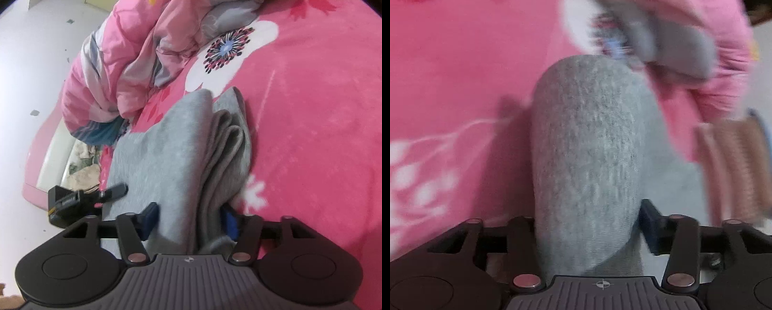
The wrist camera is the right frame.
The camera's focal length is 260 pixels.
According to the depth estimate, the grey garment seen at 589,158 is 115 millimeters from the camera.
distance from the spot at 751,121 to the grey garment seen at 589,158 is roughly 608 millimeters
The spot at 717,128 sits 623 millimeters from the camera.
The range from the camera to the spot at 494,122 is 175 millimeters.
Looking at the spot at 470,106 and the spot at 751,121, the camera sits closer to the spot at 470,106.
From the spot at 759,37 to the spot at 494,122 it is 2209 millimeters.
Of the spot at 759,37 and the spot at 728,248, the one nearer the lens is the spot at 728,248.
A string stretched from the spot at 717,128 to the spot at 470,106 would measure 636 millimeters.
